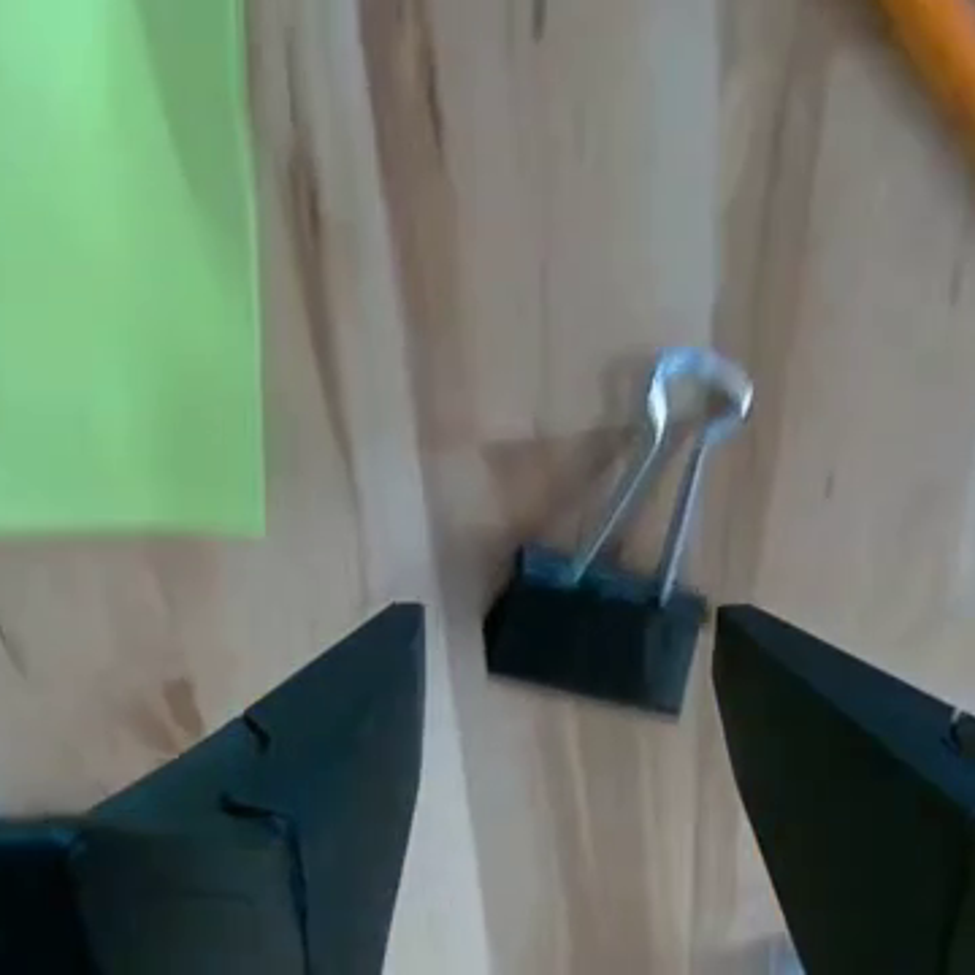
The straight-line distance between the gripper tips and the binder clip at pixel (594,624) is 3 centimeters.
